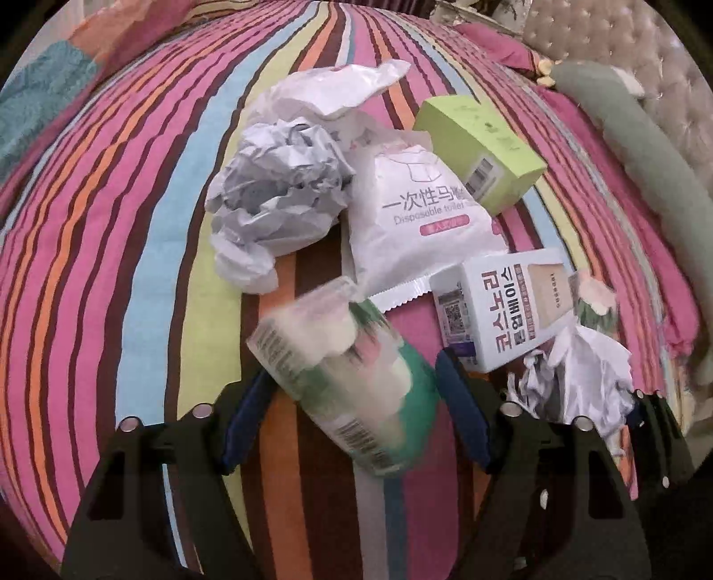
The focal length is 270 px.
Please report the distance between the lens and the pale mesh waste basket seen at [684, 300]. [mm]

not in view

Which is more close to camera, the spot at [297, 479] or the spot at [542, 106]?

the spot at [297, 479]

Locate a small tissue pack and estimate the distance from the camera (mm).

[342, 379], 83 millimeters

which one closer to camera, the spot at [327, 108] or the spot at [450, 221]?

the spot at [327, 108]

